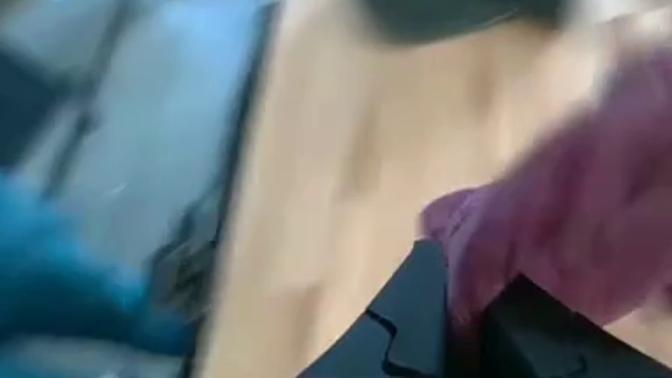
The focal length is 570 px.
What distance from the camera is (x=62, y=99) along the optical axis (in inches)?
88.01

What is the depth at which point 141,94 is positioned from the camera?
2.083 metres

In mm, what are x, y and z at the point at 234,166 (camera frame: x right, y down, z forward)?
(-90, -21, 534)

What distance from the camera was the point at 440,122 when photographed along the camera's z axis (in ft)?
1.477

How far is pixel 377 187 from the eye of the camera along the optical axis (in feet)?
1.488

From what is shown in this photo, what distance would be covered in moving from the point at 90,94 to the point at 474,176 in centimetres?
211.0

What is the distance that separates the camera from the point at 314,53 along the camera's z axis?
551 millimetres

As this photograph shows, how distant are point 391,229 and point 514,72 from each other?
15.7 centimetres

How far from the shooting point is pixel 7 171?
2.156m

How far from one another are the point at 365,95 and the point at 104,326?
734 millimetres

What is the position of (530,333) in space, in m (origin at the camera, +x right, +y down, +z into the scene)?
(0.024, 0.018, 0.068)

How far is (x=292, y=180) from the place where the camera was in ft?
1.630

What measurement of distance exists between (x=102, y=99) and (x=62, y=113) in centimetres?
18.9

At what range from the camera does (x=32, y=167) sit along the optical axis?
2.179m

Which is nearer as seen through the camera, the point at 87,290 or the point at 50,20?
the point at 87,290

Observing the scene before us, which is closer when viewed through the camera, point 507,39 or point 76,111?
point 507,39

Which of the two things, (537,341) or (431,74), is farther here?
(431,74)

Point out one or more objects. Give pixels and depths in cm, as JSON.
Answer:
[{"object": "maroon hat", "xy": [484, 250], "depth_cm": 9.4}]
